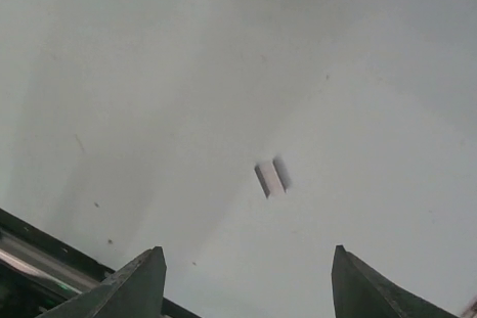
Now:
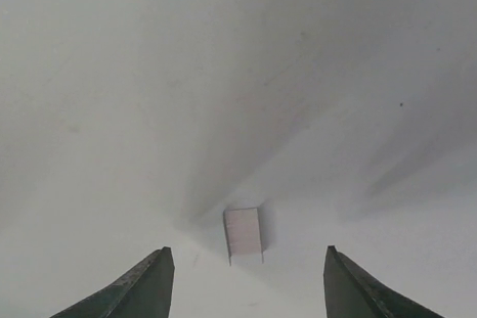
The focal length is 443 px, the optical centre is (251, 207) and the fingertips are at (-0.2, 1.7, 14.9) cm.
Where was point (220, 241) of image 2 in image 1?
[258, 187]
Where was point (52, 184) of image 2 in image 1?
[169, 170]
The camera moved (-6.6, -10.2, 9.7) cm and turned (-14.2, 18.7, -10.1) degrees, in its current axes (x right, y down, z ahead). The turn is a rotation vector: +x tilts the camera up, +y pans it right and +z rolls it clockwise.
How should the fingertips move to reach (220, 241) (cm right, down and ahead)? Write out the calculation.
Match in image 1: (258, 187)
Lens distortion: small
Without the rotation = (258, 187) rotated by (14.2, -18.7, 10.1) degrees = (120, 57)
Shift in y = 57 - 241 = -184 px
Pixels from centre = 57 - 207 = -150 px
Depth = (focal length * move down - pixels from centre * move ahead) / shift = (443 * (-10.2) - (-150) * 9.7) / (-184) = (-4518.6 - (-1455)) / (-184) = -3063.6 / (-184) = 16.6 cm
Right of the camera = (x - centre x) * depth / focal length = (220 - 251) * 16.6 / 443 = -1.2 cm
Down from the camera = (y - centre y) * depth / focal length = (241 - 207) * 16.6 / 443 = 1.3 cm
Offset = (right, down, depth) - fingertips = (-1.2, 1.3, 16.6) - (-0.2, 1.7, 14.9) = (-1.0, -0.4, 1.7) cm
If I closed now, would that point be between the fingertips? maybe
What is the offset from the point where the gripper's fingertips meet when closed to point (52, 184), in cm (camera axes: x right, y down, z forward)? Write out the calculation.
Match in image 1: (169, 170)
Lens distortion: small
Without the rotation = (169, 170) rotated by (14.2, -18.7, 10.1) degrees = (13, 10)
Shift in y = 10 - 184 = -174 px
Pixels from centre = 10 - 207 = -197 px
Depth = (focal length * move down - pixels from centre * move ahead) / shift = (443 * (-10.2) - (-197) * 9.7) / (-174) = (-4518.6 - (-1910.9)) / (-174) = -2607.7 / (-174) = 15.0 cm
Right of the camera = (x - centre x) * depth / focal length = (52 - 251) * 15.0 / 443 = -6.7 cm
Down from the camera = (y - centre y) * depth / focal length = (184 - 207) * 15.0 / 443 = -0.8 cm
Offset = (right, down, depth) - fingertips = (-6.7, -0.8, 15.0) - (-0.2, 1.7, 14.9) = (-6.5, -2.5, 0.1) cm
If I closed now, would that point be between the fingertips? no
